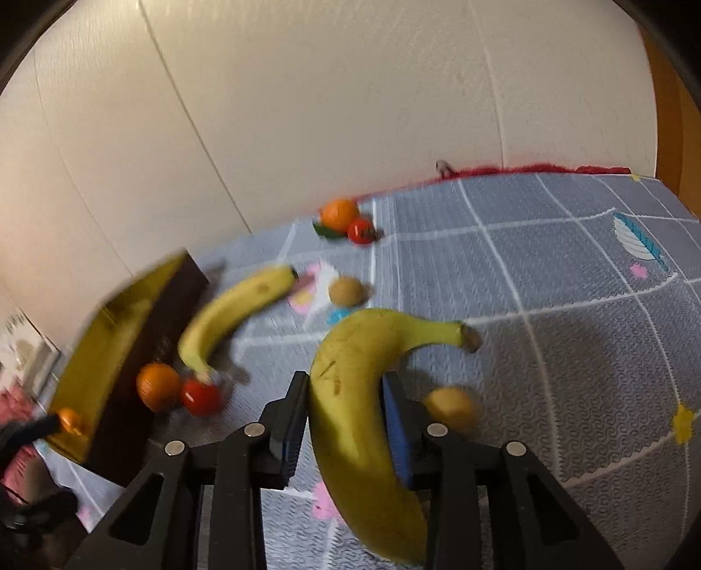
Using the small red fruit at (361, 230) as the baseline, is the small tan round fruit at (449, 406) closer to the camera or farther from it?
closer
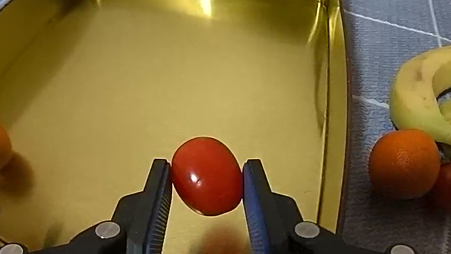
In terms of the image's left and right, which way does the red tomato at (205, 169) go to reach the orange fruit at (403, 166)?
right
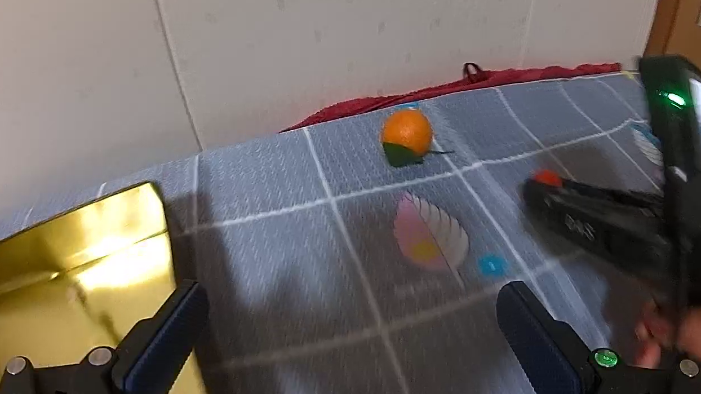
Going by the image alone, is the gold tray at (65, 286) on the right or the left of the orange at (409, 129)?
left
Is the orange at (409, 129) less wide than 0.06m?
Yes
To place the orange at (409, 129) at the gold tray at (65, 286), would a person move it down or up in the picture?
down
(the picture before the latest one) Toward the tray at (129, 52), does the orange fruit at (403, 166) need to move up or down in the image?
up
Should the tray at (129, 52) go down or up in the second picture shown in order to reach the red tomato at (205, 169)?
down
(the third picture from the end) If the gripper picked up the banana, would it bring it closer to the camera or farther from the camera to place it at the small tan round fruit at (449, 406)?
closer
